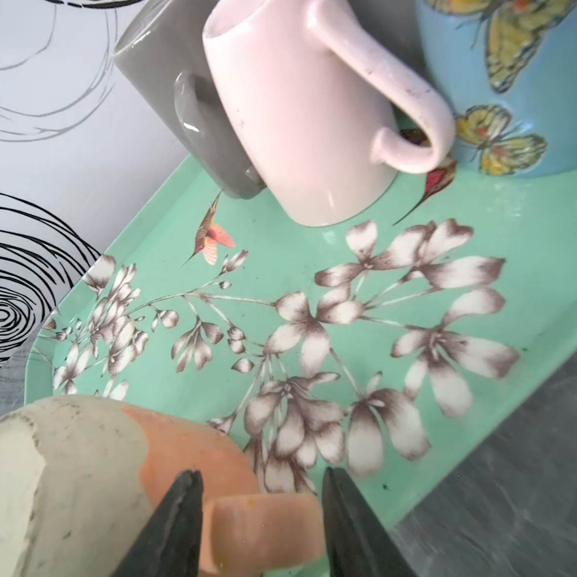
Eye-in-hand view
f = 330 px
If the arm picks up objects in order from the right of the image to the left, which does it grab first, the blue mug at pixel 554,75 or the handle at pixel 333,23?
The blue mug.

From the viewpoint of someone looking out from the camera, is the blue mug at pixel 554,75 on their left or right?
Right.

